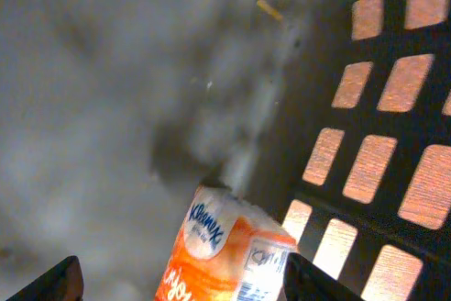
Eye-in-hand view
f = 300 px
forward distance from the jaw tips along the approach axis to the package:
1.4 centimetres
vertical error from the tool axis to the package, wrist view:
Down 2.0 centimetres
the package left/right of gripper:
Right
